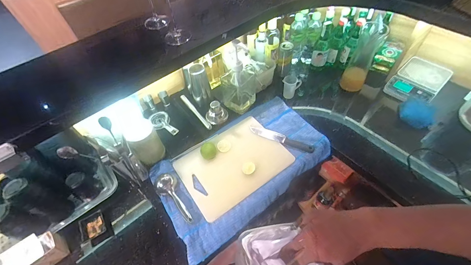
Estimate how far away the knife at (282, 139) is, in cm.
81.7
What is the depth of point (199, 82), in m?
0.862
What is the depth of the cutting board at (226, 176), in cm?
76.5
